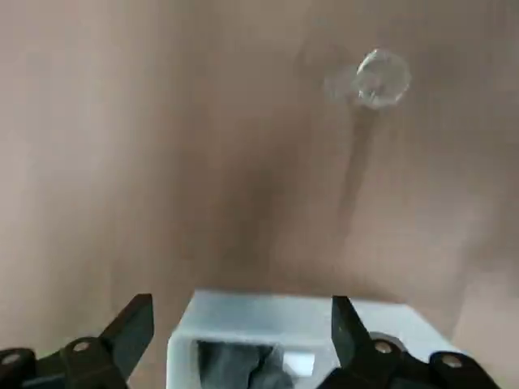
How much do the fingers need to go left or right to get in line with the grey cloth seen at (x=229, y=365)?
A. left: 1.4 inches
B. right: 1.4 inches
A
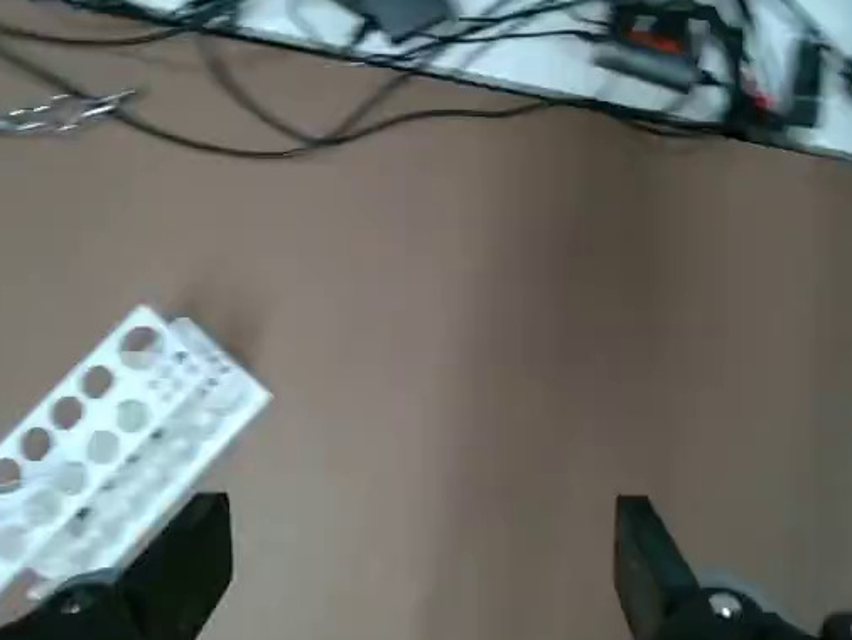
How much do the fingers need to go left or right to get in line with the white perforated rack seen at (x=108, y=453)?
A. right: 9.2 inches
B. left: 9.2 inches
B
